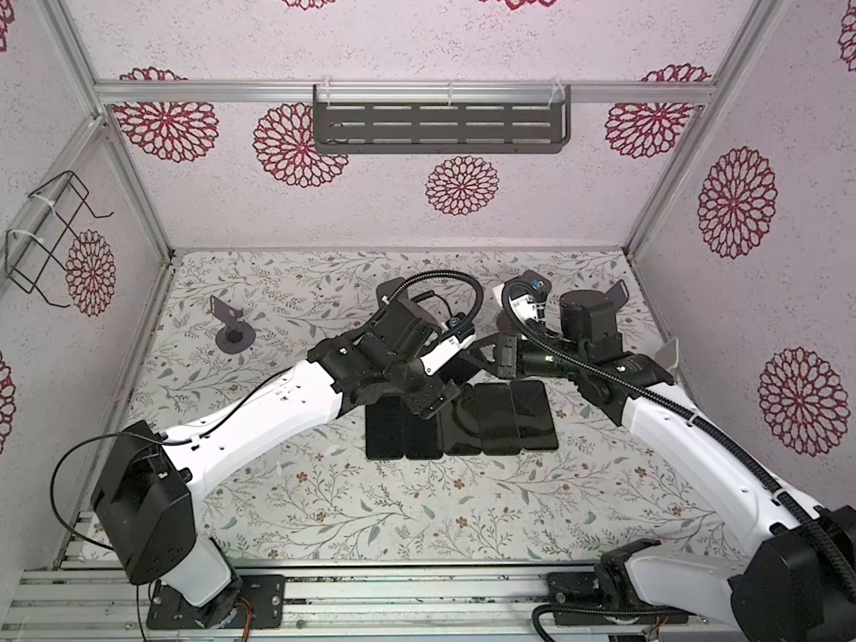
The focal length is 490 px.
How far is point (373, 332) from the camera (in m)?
0.608
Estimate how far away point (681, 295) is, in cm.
110.6
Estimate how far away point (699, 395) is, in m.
1.040
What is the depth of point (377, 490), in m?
0.867
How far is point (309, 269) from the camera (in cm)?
120.5
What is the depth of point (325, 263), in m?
1.220
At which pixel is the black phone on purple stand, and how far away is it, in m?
(385, 431), 0.925 m
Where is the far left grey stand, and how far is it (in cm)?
(237, 336), 106.4 cm
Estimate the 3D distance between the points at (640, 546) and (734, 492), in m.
0.270
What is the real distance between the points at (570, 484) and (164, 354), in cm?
84.0
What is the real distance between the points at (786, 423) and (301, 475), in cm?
83.1
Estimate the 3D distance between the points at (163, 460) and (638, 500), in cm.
78.7
